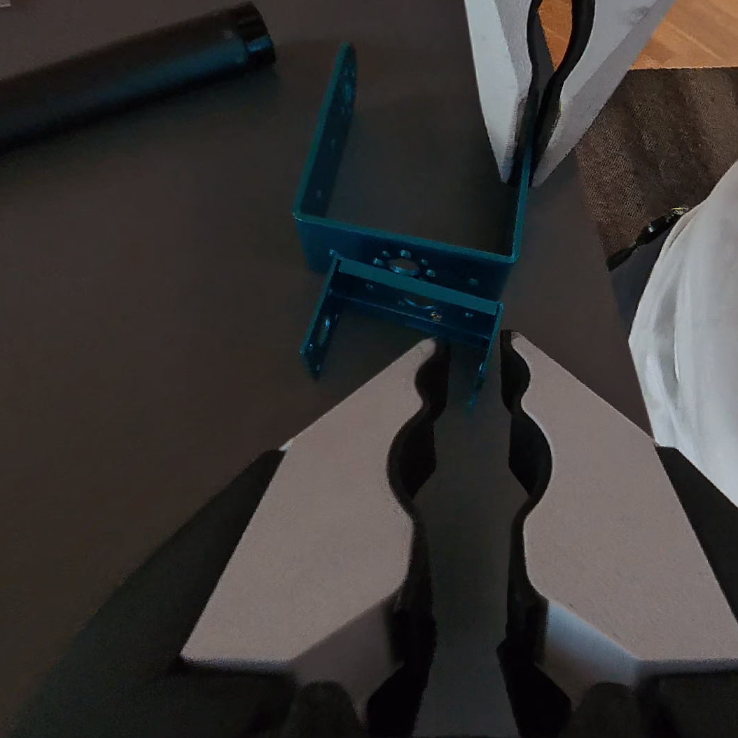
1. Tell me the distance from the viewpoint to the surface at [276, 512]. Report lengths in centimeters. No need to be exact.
Approx. 9 centimeters.
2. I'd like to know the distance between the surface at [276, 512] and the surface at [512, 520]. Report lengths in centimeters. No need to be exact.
Approx. 8 centimeters.
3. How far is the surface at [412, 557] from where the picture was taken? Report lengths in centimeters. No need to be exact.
Approx. 8 centimeters.
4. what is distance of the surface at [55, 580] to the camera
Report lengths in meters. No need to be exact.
Approx. 0.14 meters.
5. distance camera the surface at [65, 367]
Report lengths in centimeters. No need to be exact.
Approx. 16 centimeters.
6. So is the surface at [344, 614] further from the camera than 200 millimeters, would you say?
No.
